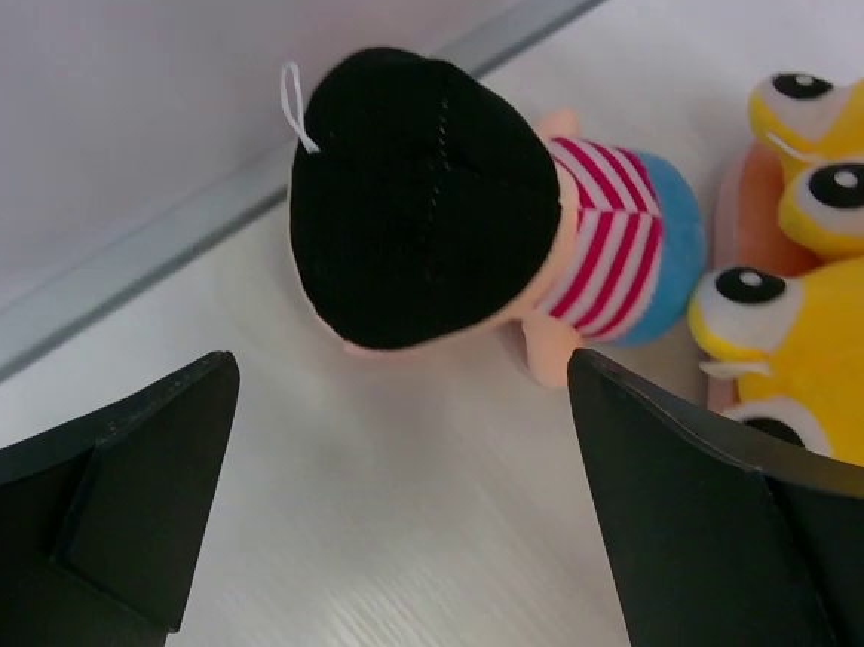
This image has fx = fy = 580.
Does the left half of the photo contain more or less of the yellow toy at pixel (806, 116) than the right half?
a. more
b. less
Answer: b
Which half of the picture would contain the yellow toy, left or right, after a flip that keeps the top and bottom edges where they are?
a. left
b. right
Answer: a
